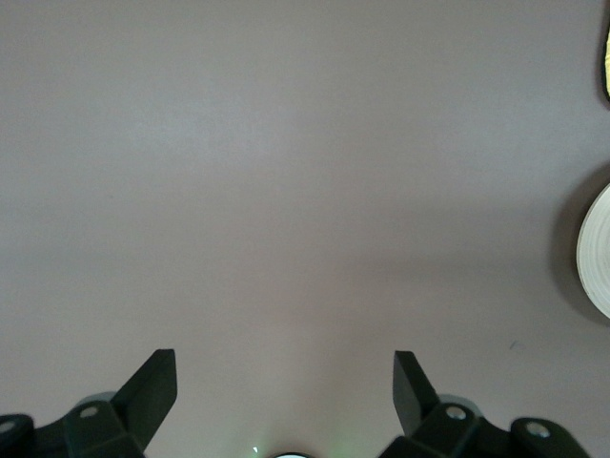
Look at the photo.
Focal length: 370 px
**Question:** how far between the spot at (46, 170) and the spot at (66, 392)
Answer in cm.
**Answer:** I get 42.6 centimeters.

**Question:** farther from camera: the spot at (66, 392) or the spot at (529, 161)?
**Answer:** Probably the spot at (66, 392).

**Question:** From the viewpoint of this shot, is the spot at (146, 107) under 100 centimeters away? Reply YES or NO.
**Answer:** YES

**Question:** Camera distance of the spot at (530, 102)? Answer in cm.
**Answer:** 57.6 centimeters from the camera.

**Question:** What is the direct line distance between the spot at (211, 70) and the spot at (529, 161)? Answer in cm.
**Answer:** Estimated: 53.4 centimeters.

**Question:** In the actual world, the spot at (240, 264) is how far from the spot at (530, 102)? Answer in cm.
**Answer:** Roughly 54.0 centimeters in a straight line.

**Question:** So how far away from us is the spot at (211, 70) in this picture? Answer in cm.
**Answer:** It's about 58.9 centimeters away.

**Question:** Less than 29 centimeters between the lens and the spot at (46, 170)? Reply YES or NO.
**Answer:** NO

